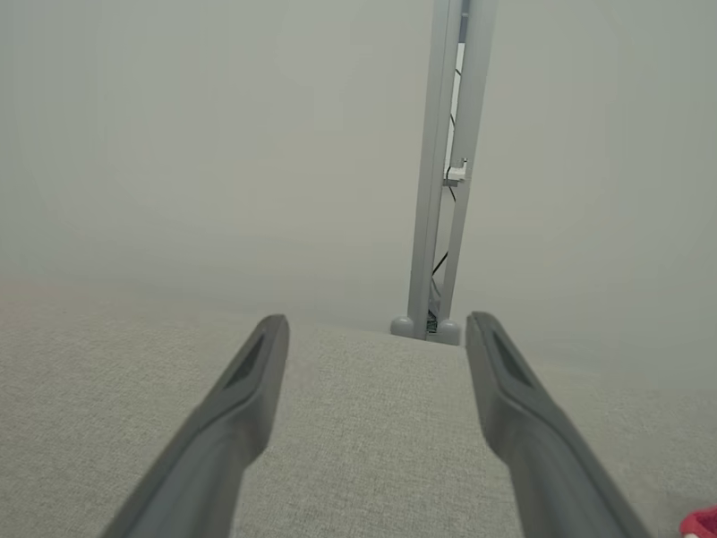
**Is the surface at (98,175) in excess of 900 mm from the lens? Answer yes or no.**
no

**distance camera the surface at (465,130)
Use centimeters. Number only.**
57.1

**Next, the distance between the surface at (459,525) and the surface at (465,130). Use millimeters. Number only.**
471

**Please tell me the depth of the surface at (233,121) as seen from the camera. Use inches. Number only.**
24.6

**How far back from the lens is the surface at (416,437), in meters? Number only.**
0.295

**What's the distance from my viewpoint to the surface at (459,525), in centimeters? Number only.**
23.5

